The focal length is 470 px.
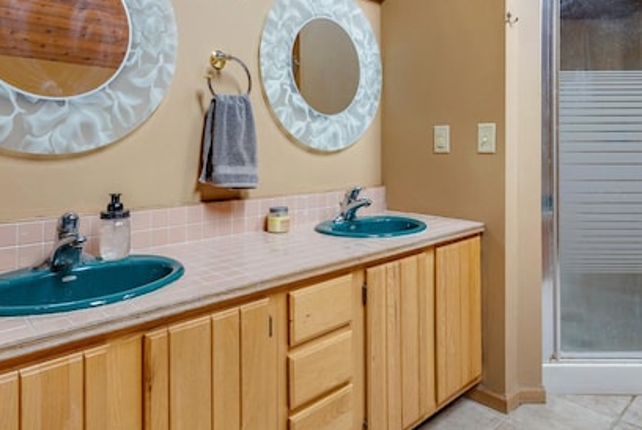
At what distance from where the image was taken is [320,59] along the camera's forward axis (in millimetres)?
2028

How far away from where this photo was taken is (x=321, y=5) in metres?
1.99

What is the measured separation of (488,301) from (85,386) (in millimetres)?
1601

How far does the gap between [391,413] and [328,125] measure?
1173mm

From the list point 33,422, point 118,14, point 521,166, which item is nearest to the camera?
point 33,422

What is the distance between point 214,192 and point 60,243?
1.84ft

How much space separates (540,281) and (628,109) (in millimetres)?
885

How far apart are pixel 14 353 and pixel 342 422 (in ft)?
3.11

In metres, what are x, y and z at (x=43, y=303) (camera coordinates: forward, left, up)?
(1.20, 0.70, -0.22)

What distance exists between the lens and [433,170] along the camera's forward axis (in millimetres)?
2149

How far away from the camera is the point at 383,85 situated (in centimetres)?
231

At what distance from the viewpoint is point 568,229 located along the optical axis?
7.06 ft

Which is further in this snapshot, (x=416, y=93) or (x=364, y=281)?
(x=416, y=93)

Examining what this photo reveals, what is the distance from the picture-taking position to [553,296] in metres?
2.15

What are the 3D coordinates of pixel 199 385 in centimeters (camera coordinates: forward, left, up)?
(109, 27, -38)

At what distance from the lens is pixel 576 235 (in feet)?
7.07

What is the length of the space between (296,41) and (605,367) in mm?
1967

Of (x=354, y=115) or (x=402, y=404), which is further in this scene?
(x=354, y=115)

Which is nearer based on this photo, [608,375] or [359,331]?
[359,331]

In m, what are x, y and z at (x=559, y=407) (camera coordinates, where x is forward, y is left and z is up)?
(2.04, -1.01, -0.80)

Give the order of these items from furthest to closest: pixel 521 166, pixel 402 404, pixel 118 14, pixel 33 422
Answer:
pixel 521 166, pixel 402 404, pixel 118 14, pixel 33 422

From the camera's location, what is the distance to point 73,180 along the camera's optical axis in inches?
54.7

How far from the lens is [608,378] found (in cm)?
213
